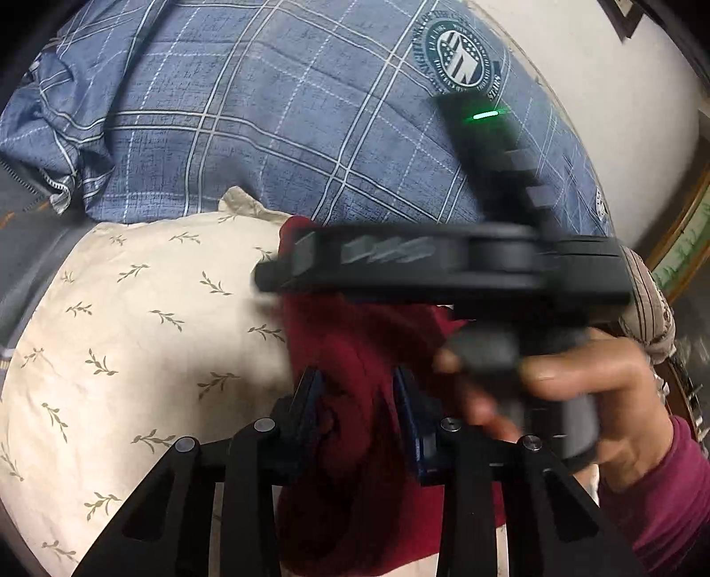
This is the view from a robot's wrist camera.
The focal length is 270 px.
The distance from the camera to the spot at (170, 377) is 0.13 m.
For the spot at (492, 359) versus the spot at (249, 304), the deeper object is the spot at (249, 304).
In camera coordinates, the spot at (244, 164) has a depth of 0.23 m.
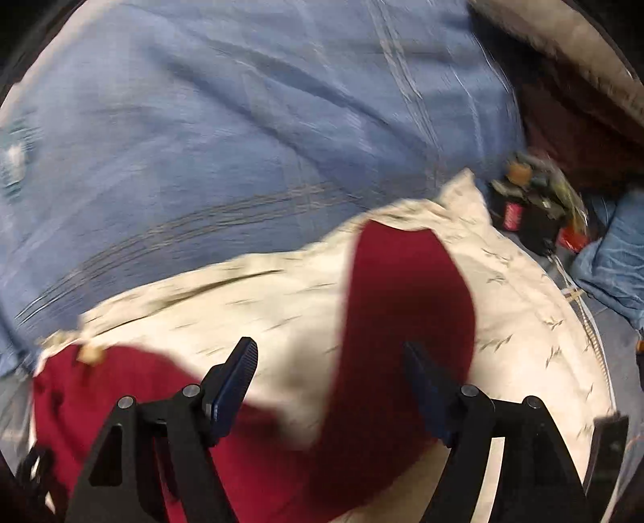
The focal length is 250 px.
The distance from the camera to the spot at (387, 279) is 0.20 m.
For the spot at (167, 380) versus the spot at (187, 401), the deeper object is the spot at (167, 380).
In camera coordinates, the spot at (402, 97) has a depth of 0.18 m.
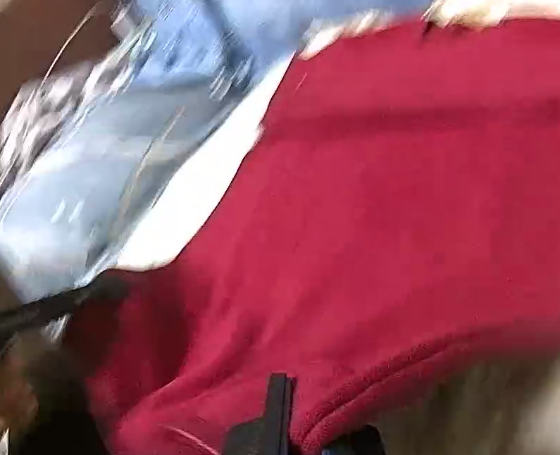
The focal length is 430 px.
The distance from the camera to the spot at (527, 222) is 0.20 m.
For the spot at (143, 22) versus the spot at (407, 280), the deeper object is the spot at (143, 22).
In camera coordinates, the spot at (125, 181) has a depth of 0.58 m.
